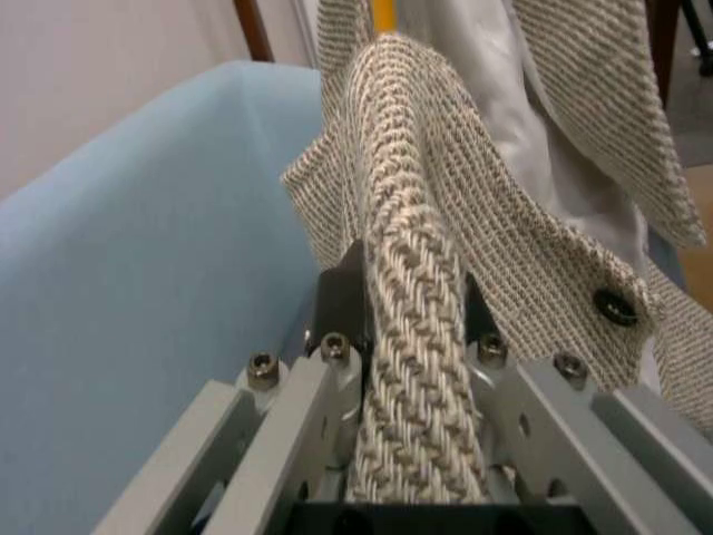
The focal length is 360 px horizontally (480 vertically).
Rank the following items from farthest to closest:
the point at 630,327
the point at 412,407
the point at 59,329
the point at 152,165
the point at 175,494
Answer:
the point at 152,165
the point at 59,329
the point at 630,327
the point at 412,407
the point at 175,494

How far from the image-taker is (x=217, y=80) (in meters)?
0.673

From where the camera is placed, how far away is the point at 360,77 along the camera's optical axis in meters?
0.148

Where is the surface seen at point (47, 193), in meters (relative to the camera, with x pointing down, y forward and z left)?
(-0.067, 0.440, 0.372)

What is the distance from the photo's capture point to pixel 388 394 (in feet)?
0.305

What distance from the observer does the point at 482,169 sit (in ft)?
0.523

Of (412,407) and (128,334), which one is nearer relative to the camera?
(412,407)

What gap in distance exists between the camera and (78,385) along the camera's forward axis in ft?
1.348

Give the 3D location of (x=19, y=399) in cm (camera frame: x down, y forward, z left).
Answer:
(10.1, 36.6, 33.8)

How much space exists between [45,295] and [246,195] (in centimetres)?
33.7

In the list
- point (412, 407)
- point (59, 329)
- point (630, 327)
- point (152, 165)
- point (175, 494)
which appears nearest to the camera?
point (175, 494)

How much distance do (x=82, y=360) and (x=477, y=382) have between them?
0.476 meters

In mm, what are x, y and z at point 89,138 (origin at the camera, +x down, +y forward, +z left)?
(-154, 577, 421)

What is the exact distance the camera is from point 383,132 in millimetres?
131

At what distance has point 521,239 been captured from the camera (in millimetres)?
166

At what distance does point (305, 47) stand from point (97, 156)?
0.815m

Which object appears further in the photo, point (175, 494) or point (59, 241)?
point (59, 241)

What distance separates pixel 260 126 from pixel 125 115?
23.0 centimetres

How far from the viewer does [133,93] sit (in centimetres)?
64.8

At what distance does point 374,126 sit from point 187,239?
1.626ft

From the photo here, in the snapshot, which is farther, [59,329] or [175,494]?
[59,329]

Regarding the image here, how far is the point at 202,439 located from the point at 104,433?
1.508ft

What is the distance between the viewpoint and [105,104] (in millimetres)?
604
